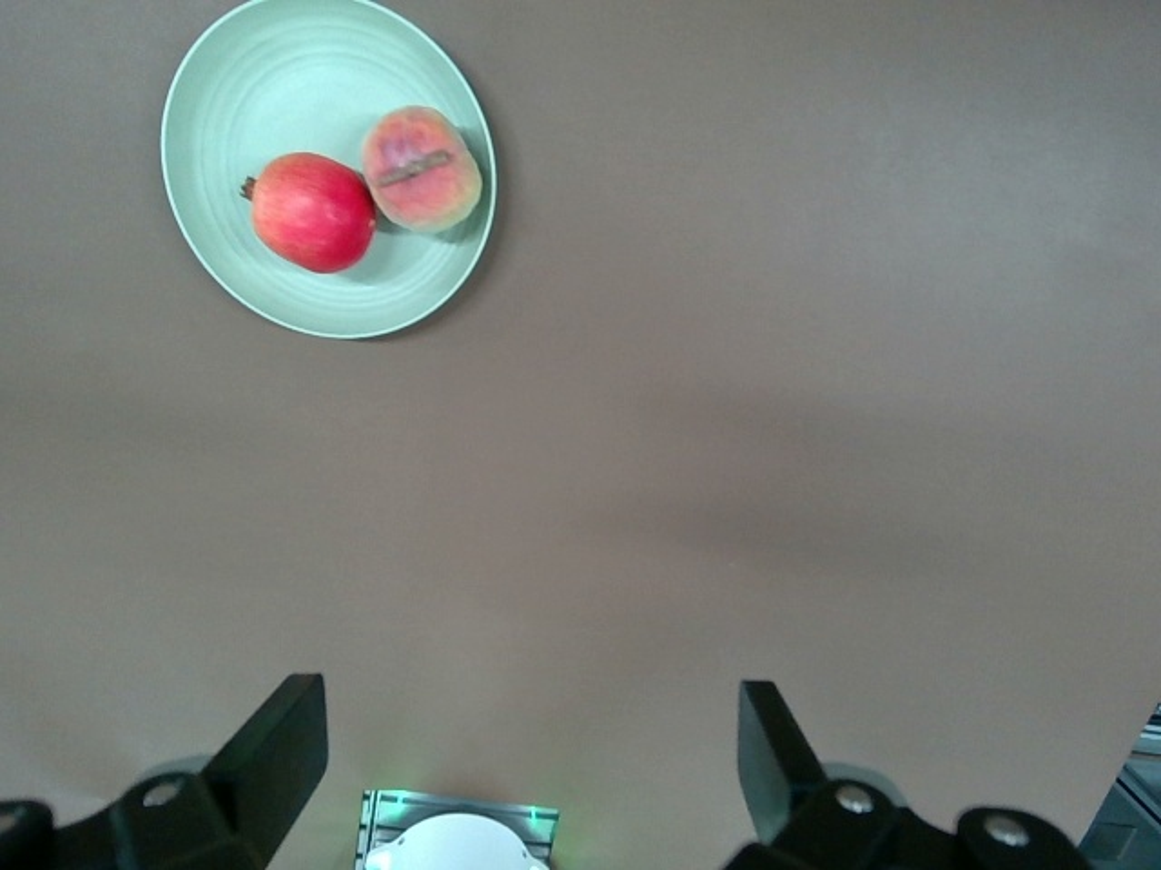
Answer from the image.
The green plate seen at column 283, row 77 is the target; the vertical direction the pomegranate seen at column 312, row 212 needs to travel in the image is up.
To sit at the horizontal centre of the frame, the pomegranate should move right.
